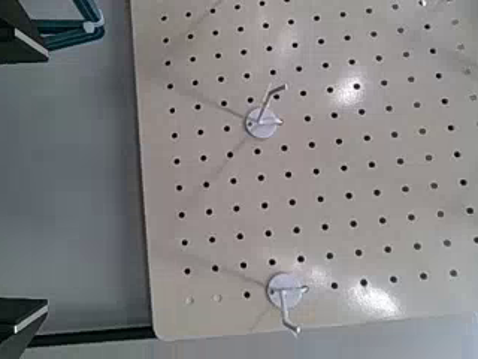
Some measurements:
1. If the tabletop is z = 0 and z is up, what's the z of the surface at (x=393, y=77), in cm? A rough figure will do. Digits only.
3
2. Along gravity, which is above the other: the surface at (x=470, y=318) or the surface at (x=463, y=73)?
surface at (x=463, y=73)
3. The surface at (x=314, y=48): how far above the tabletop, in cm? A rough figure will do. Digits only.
3
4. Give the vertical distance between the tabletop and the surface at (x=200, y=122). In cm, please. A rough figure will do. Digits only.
3
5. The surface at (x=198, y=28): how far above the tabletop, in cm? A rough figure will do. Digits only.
3
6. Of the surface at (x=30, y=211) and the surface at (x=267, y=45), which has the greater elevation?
surface at (x=267, y=45)
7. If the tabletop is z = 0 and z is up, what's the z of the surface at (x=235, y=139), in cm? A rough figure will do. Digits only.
3
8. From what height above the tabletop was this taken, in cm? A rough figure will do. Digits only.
36
